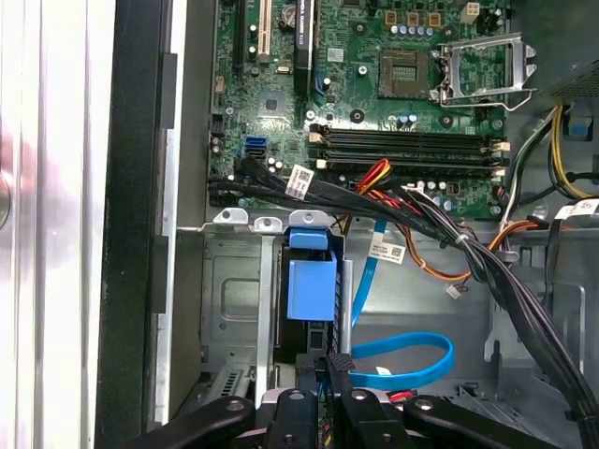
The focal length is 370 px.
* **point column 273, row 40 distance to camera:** 0.31 meters.
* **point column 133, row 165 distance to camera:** 0.15 meters.
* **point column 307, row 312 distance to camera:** 0.16 meters.
